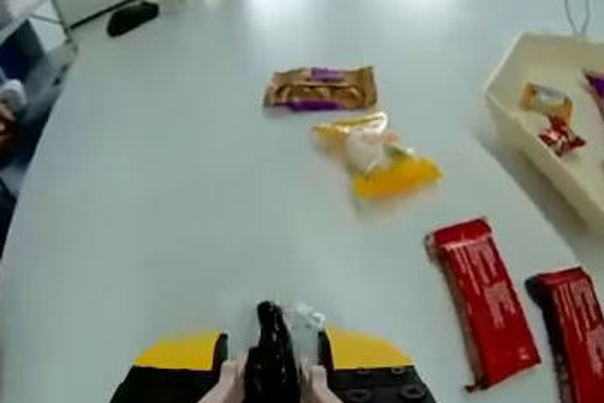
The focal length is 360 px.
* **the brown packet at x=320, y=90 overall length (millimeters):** 84
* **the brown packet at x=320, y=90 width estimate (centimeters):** 3
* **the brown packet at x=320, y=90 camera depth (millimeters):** 263
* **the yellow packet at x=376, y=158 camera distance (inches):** 8
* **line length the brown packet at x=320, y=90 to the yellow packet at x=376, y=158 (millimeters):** 85
